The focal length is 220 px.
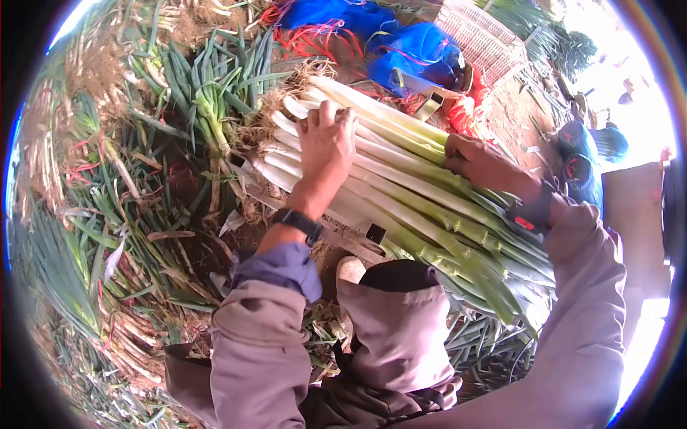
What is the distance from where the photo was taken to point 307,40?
2.768 feet

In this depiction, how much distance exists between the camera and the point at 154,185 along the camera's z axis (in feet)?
2.261

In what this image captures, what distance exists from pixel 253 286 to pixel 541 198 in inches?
15.99

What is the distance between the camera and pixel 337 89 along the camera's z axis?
1.304ft

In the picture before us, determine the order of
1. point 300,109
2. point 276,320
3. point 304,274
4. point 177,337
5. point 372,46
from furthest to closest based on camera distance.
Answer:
point 372,46 > point 177,337 > point 300,109 > point 304,274 > point 276,320

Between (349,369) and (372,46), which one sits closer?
(349,369)

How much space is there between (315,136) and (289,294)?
0.231m

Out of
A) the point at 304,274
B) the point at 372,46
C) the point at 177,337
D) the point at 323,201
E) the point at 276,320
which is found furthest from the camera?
the point at 372,46

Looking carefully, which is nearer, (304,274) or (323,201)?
(304,274)

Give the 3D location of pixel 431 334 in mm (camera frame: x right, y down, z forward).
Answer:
(124, 169, 257)

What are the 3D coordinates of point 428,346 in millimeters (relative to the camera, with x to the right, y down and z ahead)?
(124, 194, 261)

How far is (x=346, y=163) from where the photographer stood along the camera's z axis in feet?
1.053

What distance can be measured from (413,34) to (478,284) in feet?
3.124

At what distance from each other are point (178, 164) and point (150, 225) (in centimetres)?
26.9

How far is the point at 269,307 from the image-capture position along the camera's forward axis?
0.207 metres

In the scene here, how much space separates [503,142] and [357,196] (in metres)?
1.037

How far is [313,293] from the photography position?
0.268 meters

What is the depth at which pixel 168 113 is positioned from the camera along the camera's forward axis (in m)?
0.705

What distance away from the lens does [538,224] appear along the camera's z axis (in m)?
0.252

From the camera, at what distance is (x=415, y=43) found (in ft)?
2.197

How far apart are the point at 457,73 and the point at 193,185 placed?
115.0 centimetres

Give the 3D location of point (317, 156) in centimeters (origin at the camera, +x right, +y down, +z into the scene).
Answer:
(-3.8, -8.5, 31.7)

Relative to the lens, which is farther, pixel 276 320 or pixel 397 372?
pixel 397 372
